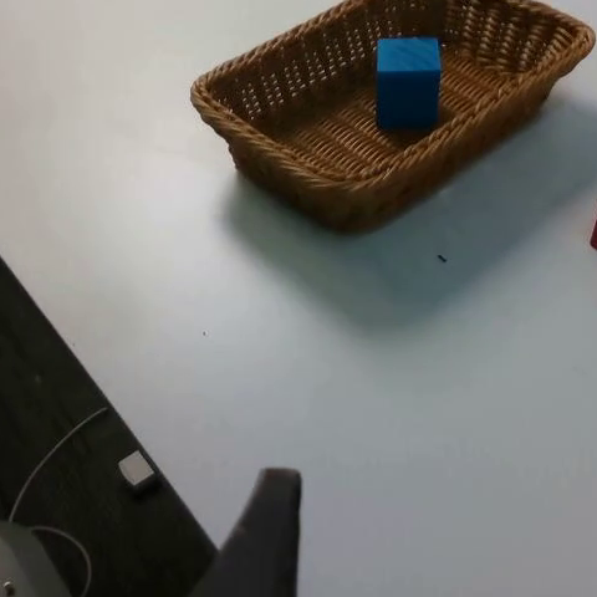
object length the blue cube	71 millimeters.
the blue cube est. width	49 millimeters.
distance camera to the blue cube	602 millimeters.
